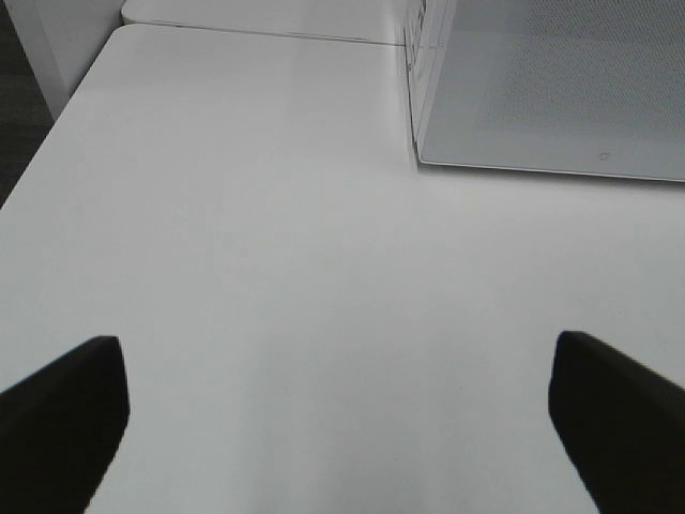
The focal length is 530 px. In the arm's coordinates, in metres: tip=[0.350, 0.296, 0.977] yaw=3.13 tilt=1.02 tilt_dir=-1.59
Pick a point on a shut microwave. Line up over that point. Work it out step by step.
Shut microwave: pixel (557, 87)
Where the gripper would land: below the image
Offset right in the image ~ 0.188 m
Offset up in the image ~ 0.325 m
Image right, in the arm's axes = (cos(yaw), sin(yaw)) = (cos(3.13), sin(3.13)) = (-1.000, 0.012)
Image up, in the arm's axes = (-sin(yaw), cos(yaw)) = (-0.012, -1.000)
Move = offset right * image right + offset up * image up = 0.188 * (-1.000, 0.012) + 0.325 * (-0.012, -1.000) = (-0.192, -0.323) m
Target = tip + move = (0.350, 0.296) + (-0.192, -0.323) = (0.158, -0.027) m
Distance to move = sqrt((-0.192)**2 + (-0.323)**2) = 0.376 m
Lined up to begin with (within 0.02 m)? 0.376 >= 0.02, so no
